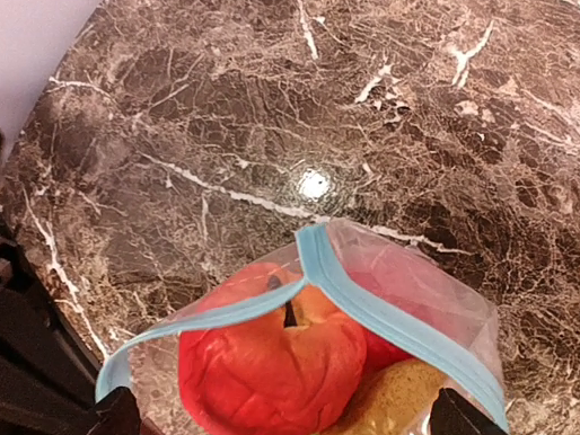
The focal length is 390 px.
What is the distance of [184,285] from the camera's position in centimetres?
28.7

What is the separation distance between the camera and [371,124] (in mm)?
260

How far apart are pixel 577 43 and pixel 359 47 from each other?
0.17 meters

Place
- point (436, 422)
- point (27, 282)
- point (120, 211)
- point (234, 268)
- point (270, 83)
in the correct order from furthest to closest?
point (120, 211)
point (270, 83)
point (234, 268)
point (27, 282)
point (436, 422)

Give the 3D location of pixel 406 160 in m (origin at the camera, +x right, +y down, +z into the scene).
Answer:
(0.077, -0.038, 0.246)

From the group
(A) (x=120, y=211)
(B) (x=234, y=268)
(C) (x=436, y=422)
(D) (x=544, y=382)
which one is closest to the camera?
(C) (x=436, y=422)

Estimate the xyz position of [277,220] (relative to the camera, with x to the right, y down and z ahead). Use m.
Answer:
(-0.009, 0.002, 0.271)

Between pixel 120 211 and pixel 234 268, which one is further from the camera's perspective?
pixel 120 211

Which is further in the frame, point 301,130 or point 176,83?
point 176,83

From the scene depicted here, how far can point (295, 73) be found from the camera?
0.29 metres

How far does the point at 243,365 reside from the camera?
0.12 m

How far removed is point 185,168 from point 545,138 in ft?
0.90

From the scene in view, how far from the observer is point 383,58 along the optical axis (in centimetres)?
26.7

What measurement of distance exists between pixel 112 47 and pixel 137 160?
0.573 feet

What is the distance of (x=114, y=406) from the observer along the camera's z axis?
0.264ft

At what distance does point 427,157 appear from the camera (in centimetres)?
24.2

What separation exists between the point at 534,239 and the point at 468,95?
4.19 inches

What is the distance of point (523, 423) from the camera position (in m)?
0.18

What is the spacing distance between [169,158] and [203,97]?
61 millimetres

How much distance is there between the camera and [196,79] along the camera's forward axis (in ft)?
1.08

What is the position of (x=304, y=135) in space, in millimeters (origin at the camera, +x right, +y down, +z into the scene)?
(10, -59, 277)

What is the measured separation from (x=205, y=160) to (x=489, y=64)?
22.9 cm
